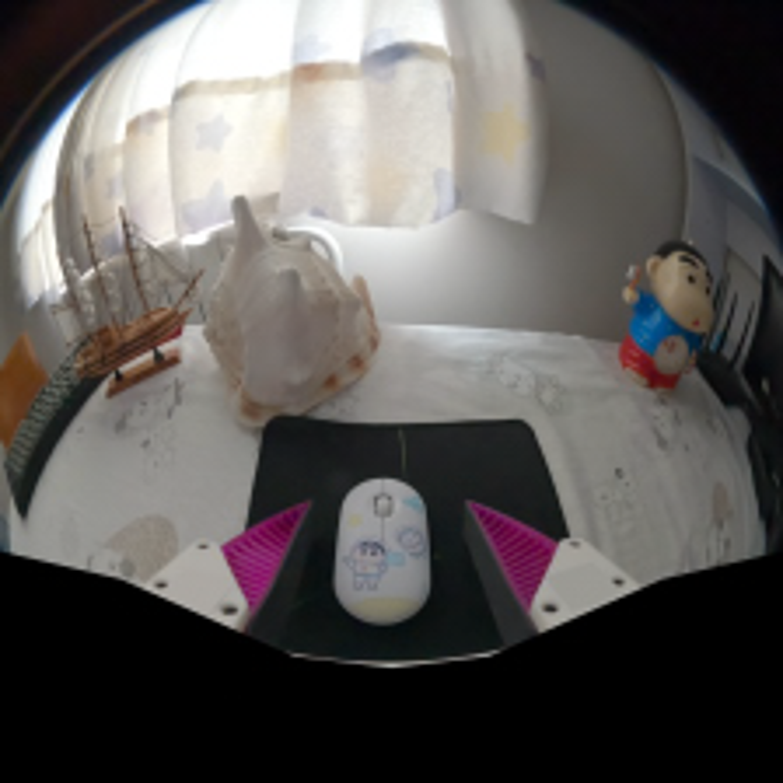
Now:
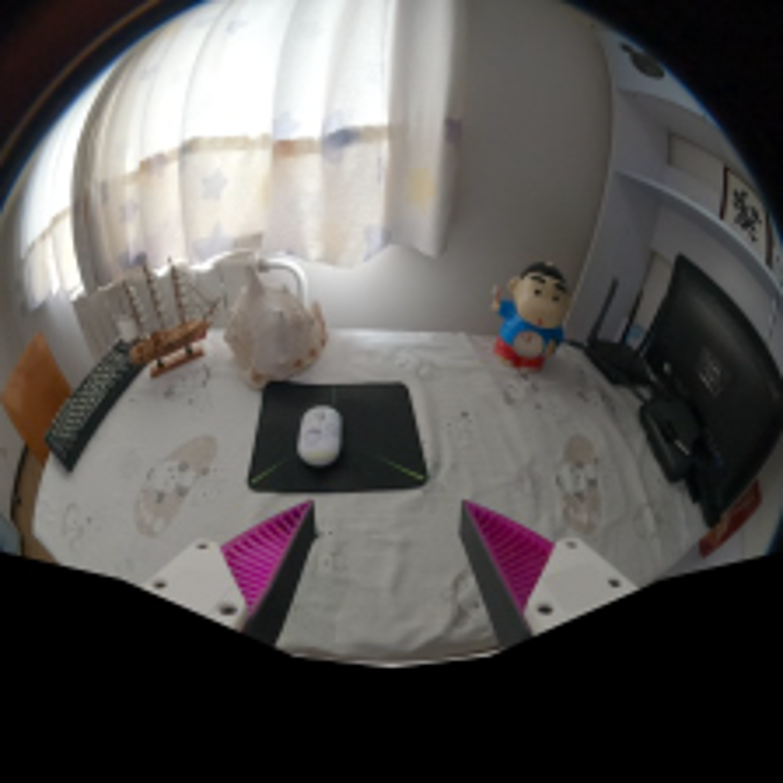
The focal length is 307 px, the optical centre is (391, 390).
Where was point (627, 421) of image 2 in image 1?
[741, 452]
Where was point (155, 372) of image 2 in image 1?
[113, 388]
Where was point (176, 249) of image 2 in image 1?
[168, 223]
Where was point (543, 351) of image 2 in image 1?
[685, 364]
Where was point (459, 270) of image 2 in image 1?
[550, 250]
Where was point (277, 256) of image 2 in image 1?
[300, 222]
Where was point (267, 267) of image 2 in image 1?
[284, 236]
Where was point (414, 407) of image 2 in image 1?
[550, 468]
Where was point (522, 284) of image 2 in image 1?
[667, 267]
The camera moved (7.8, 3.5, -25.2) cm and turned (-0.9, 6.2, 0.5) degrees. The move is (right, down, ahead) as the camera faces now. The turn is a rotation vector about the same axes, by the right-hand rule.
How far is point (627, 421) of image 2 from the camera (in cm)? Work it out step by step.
Match in image 1: (741, 452)
Lens distortion: too large to triangulate
Estimated depth ≈ 53.1 cm
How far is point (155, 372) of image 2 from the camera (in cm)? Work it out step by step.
Match in image 1: (113, 388)
Lens distortion: too large to triangulate
Estimated depth ≈ 48.4 cm
